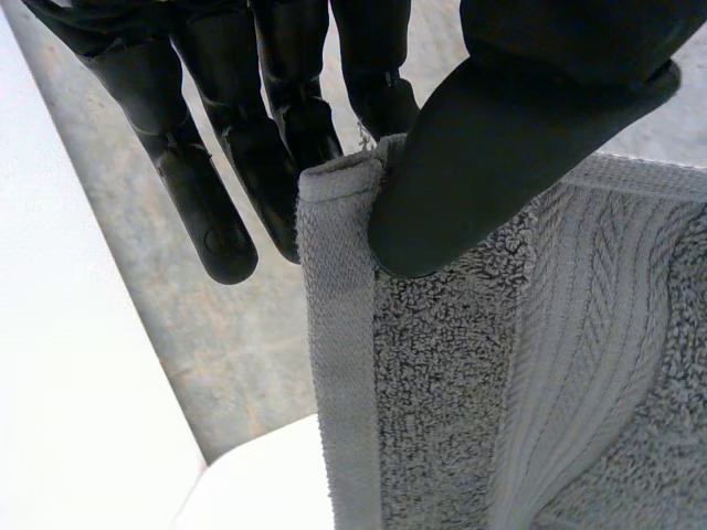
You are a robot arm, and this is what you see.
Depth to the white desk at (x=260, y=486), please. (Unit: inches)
20.1
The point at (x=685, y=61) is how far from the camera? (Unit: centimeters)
65.5
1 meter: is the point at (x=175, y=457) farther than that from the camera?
no
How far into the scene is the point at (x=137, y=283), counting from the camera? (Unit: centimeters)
64.0
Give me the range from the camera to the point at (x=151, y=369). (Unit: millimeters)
606
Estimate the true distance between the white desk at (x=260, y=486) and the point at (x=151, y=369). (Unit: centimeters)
22.9
